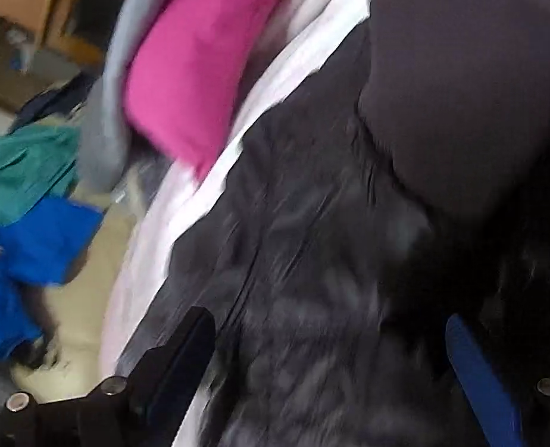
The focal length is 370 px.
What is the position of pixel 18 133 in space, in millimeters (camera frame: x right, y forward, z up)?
(-607, 677, 198)

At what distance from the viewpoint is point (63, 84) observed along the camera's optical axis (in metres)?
0.854

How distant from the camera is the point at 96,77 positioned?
80.6 centimetres

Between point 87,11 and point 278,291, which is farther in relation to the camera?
point 87,11

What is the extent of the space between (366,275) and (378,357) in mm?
40

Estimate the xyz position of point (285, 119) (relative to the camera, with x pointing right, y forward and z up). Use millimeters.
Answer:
(7, 275, 80)

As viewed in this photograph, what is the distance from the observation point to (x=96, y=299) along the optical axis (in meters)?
0.659

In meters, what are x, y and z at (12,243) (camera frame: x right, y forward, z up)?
(-0.561, 0.627, -0.046)

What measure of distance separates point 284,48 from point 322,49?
0.289ft

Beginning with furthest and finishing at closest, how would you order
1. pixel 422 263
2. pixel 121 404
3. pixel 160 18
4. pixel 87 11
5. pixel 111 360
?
pixel 87 11 → pixel 111 360 → pixel 160 18 → pixel 422 263 → pixel 121 404

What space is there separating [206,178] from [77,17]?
80.8 cm

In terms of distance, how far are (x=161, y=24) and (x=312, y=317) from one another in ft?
1.187

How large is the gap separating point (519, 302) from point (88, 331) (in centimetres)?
72.2

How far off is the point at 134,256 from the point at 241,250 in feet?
1.550

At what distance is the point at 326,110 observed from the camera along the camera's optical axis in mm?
236

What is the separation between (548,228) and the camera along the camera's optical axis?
0.106 metres

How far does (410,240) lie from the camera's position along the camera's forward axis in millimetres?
152

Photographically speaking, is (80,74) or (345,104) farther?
(80,74)

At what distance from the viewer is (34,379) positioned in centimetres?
57.4

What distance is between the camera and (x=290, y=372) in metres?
0.193

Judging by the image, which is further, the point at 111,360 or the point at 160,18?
the point at 111,360

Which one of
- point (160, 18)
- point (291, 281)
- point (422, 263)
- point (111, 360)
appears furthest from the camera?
point (111, 360)

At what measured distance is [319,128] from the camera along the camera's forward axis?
0.235 m
